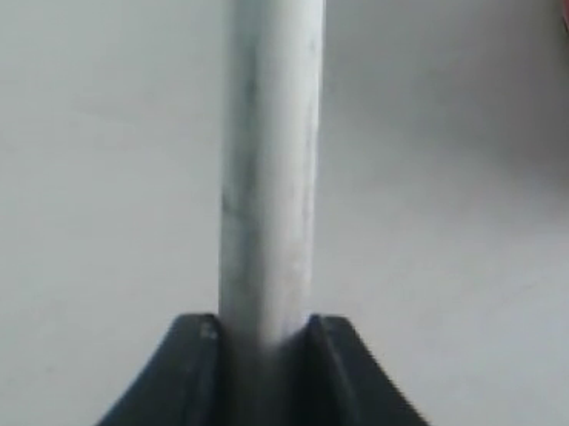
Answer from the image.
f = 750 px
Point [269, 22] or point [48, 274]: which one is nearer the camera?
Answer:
Point [269, 22]
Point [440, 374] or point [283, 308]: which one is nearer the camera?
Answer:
Point [283, 308]
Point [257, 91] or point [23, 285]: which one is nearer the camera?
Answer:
Point [257, 91]
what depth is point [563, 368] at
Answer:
27 cm
